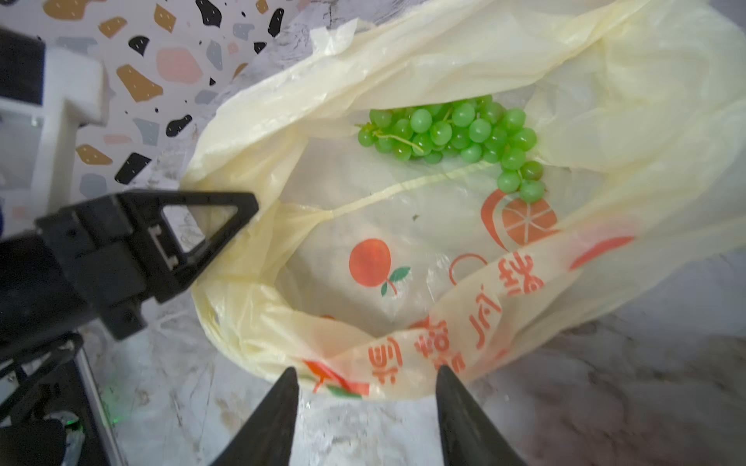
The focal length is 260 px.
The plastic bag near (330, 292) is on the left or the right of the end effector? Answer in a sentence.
To bring the tool in line with the plastic bag near (330, 292), nudge it left.
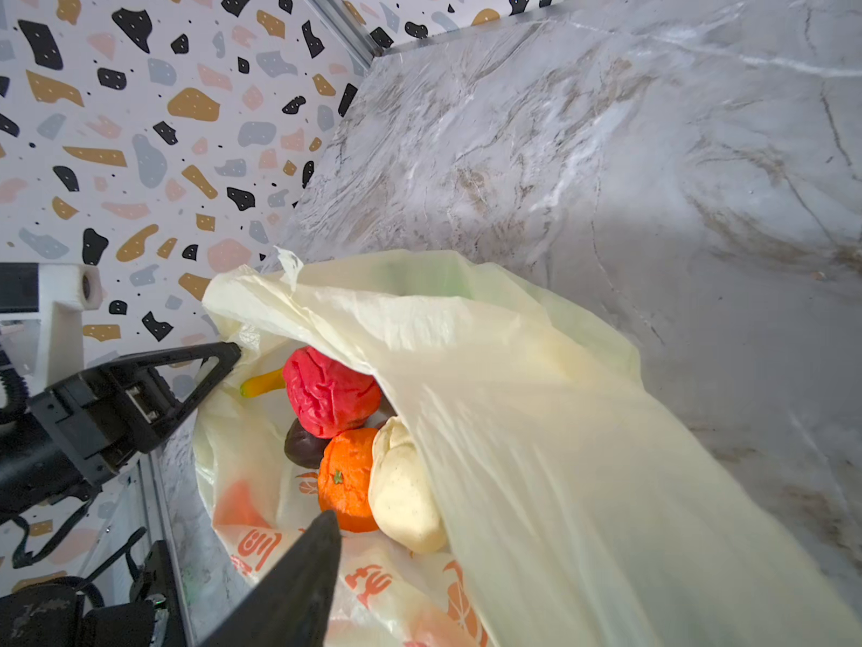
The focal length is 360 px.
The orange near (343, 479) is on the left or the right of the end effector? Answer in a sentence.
To bring the tool in line with the orange near (343, 479), nudge it left.
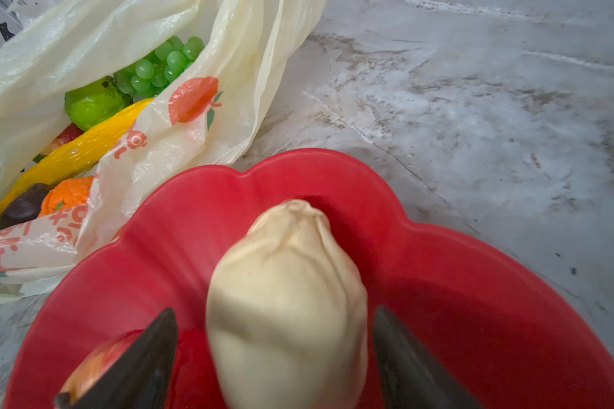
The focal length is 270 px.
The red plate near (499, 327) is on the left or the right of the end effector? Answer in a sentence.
To bring the tool in line with the red plate near (499, 327), nudge it right.
